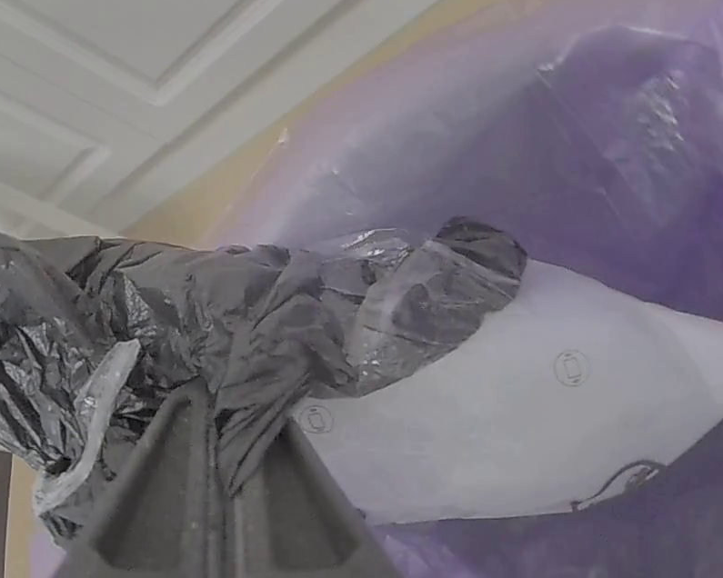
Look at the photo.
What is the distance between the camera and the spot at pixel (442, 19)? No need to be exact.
approx. 17 in
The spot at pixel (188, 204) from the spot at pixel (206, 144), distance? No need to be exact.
approx. 4 in
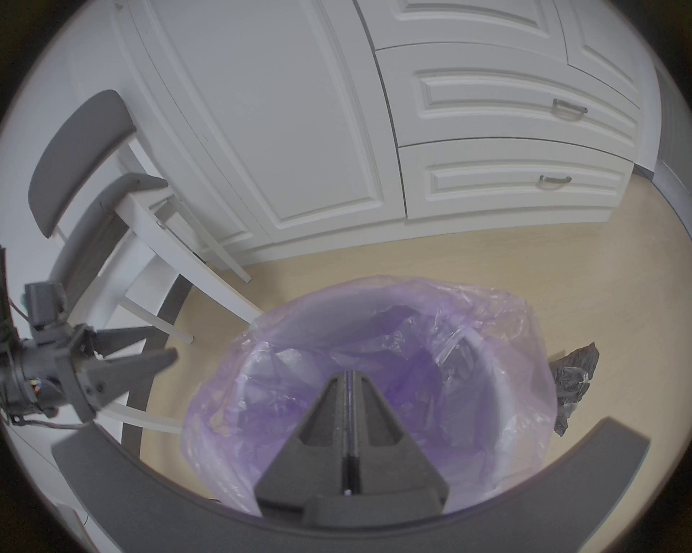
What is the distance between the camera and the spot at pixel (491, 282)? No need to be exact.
approx. 14 in
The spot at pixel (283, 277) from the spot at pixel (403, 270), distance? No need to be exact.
approx. 15 in
